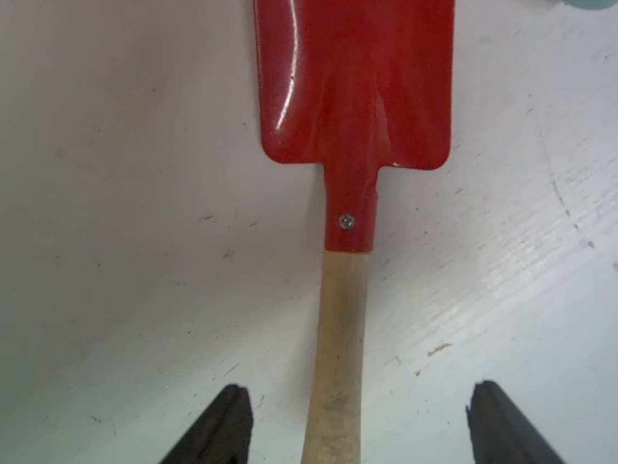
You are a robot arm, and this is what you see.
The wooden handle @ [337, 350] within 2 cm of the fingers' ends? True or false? False.
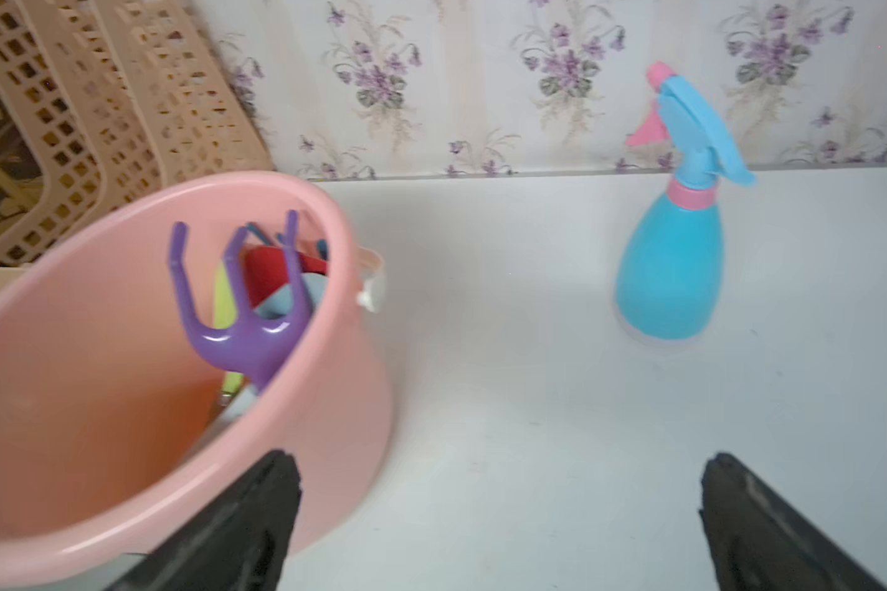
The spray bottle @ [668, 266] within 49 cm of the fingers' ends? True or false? True.
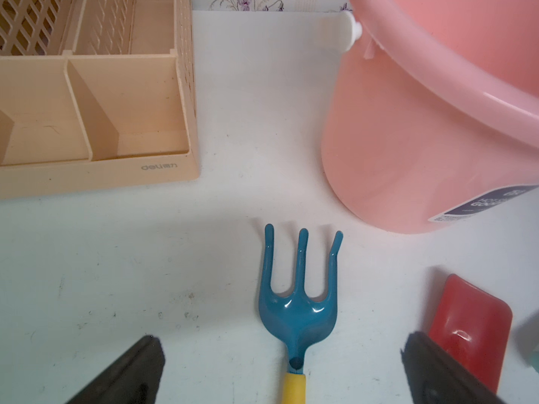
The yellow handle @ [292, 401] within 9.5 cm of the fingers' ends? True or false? False.
